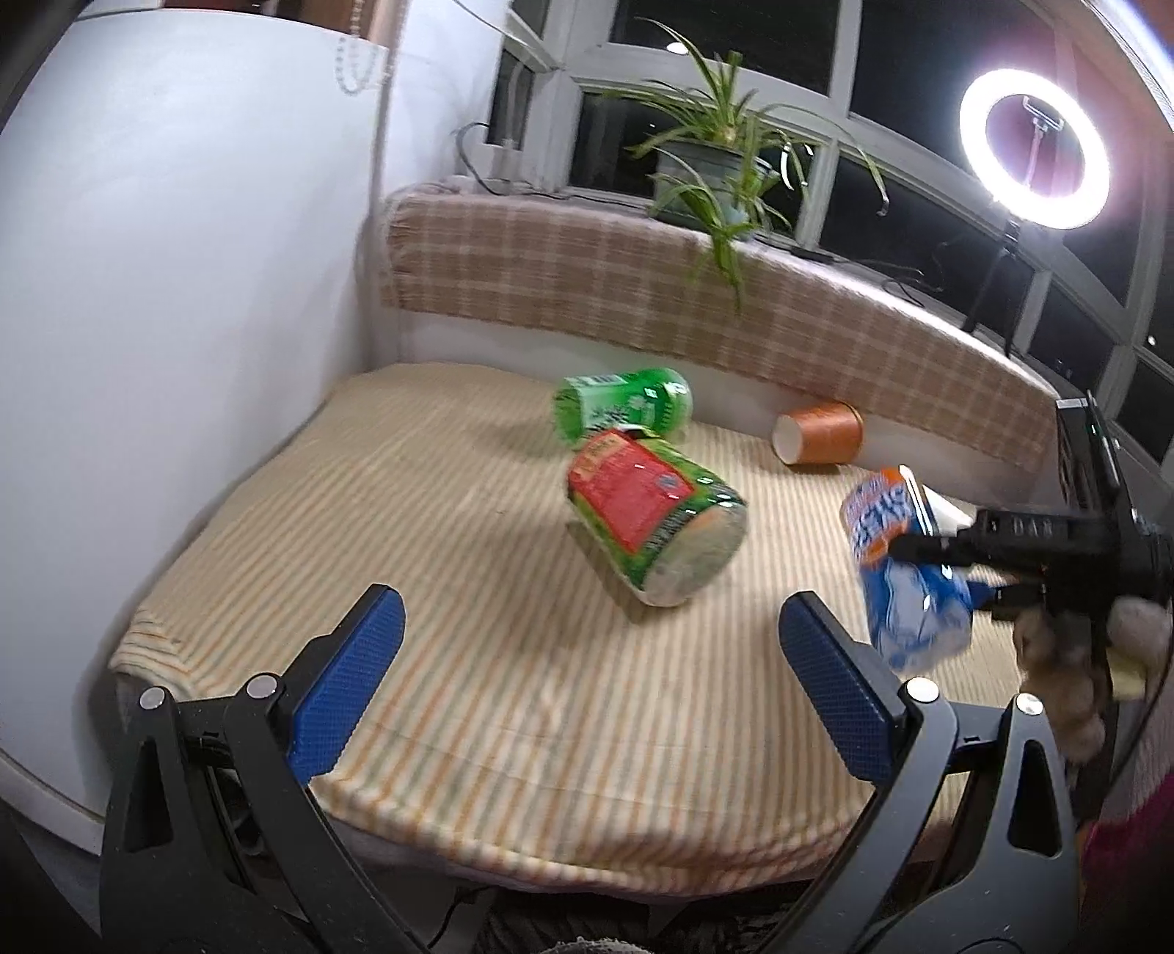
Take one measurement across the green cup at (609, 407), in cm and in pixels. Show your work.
Physical size ≈ 12.8 cm
Edges: (553, 412), (692, 401)
Size in pixels = √((692 − 553)² + (412 − 401)²) = 139 px
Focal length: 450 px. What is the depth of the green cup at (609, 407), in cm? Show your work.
Depth = focal length × physical size / size in pixels = 450 × 12.8 / 139 = 41.4 cm
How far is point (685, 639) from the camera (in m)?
0.254
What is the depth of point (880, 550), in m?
0.216
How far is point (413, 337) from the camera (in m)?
0.502
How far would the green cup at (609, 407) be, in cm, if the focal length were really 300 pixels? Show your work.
Depth = focal length × physical size / size in pixels = 300 × 12.8 / 139 = 27.6 cm
